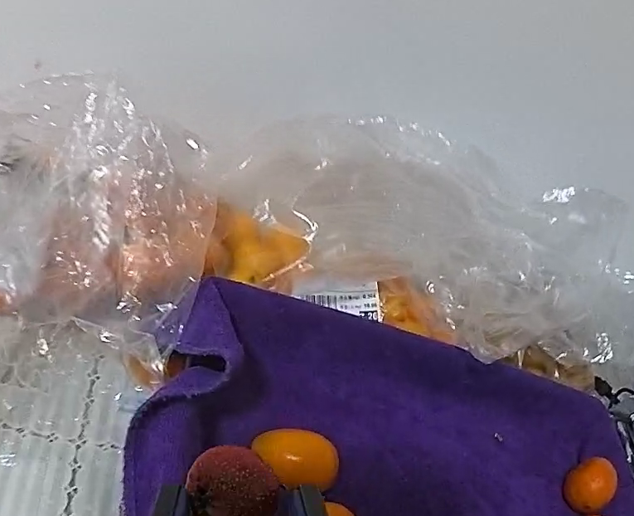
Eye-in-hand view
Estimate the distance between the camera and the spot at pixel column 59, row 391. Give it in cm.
22.2
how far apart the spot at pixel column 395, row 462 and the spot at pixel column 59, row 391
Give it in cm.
18.6
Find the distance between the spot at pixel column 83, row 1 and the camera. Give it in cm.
28.7
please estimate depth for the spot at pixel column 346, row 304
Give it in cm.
31.5
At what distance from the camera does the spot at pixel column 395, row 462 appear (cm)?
26.8
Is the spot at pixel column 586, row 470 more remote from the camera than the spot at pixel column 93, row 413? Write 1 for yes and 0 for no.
1
